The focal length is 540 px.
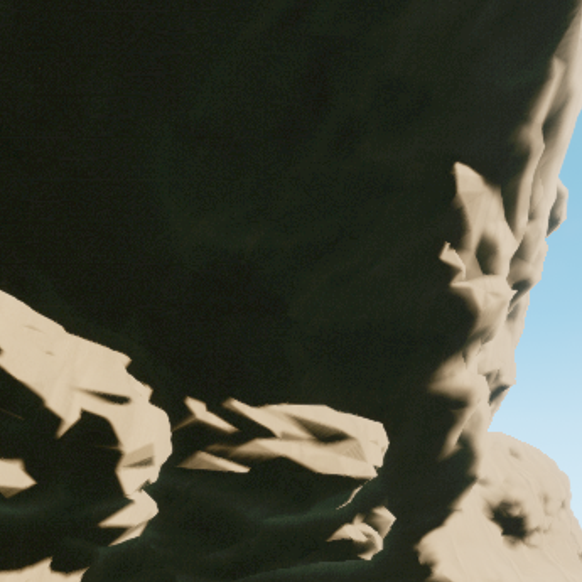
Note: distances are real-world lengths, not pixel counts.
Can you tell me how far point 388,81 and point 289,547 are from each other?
1626 cm

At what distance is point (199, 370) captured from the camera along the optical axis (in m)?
16.9

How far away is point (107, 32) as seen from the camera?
15.4 m

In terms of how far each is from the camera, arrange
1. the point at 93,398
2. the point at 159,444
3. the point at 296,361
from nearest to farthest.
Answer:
the point at 93,398 → the point at 159,444 → the point at 296,361

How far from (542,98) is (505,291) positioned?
7.56m

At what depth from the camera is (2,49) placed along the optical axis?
43.7 ft

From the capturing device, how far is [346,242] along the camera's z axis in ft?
62.4

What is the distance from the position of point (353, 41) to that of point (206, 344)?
1050 cm

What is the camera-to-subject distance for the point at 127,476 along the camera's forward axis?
12.0m

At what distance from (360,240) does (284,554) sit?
38.0 ft

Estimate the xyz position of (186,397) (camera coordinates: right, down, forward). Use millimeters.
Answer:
(-2953, 3139, 15725)

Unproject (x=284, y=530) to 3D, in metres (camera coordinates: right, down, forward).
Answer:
(-0.24, 8.43, 18.07)

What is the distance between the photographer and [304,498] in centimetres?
1591

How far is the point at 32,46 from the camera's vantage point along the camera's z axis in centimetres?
1436

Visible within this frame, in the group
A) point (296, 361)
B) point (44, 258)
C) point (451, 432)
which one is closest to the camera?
point (44, 258)

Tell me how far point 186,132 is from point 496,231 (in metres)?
12.3

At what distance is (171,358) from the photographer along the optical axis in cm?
1687

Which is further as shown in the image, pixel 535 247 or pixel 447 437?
pixel 535 247

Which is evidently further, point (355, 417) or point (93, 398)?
point (355, 417)

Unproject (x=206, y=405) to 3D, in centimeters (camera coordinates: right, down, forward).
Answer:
(-244, 346, 1602)

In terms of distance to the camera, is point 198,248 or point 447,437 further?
point 447,437

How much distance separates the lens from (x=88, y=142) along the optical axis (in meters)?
16.3

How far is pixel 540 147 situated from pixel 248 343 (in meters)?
14.7
